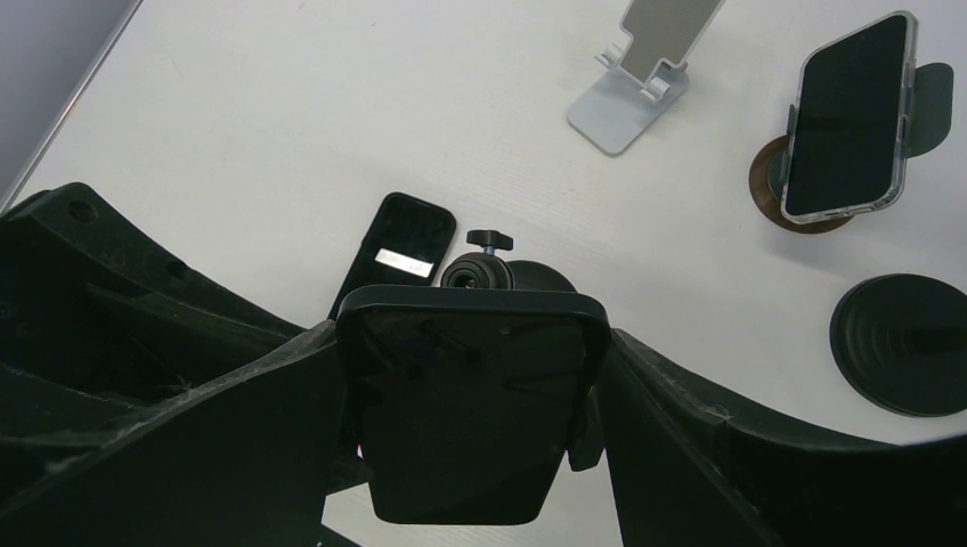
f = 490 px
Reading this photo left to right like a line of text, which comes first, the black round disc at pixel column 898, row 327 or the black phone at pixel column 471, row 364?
the black phone

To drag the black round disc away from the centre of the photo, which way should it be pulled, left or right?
right

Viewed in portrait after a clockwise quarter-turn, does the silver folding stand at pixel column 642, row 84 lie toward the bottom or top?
bottom

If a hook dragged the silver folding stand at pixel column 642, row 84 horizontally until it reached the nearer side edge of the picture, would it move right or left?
right

